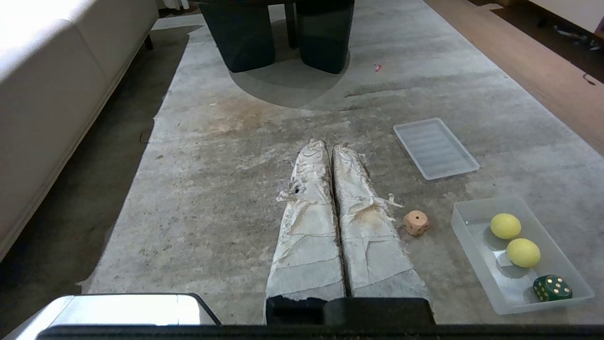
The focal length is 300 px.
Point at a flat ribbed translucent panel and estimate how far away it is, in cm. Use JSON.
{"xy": [435, 147], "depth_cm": 103.6}
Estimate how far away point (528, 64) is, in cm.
136.2
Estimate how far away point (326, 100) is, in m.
1.28
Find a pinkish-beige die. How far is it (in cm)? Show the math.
Position in the image: (415, 222)
Opposite edges: (406, 230), (426, 215)
Span in pixels = √((426 - 406)² + (230 - 215)²) = 25 px
Physical span ≈ 6.6 cm
Depth = focal length × physical span / span in pixels = 300 × 6.6 / 25 = 79.2 cm
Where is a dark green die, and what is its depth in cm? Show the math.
Position in the image: (552, 288)
Opposite edges: (551, 274), (554, 300)
Span in pixels = √((554 - 551)² + (300 - 274)²) = 26 px
Physical span ≈ 5.5 cm
Depth = focal length × physical span / span in pixels = 300 × 5.5 / 26 = 63.5 cm
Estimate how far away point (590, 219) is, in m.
0.81
